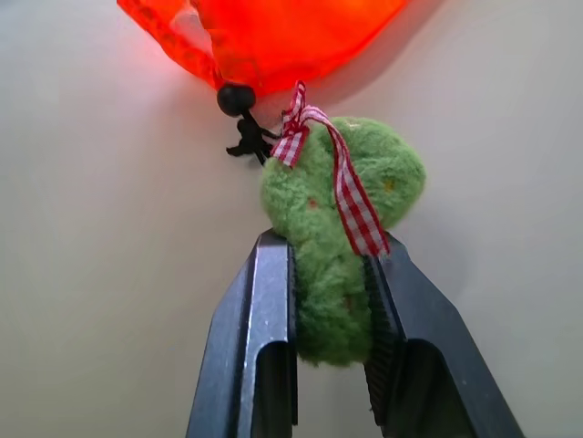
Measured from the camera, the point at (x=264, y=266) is 2.9 inches away.
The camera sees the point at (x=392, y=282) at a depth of 2.7 inches.
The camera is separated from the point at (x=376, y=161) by 3.6 inches.
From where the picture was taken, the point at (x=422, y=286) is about 2.7 inches away.
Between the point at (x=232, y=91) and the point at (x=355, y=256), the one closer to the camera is the point at (x=355, y=256).
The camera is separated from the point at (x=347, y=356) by 2.7 inches.
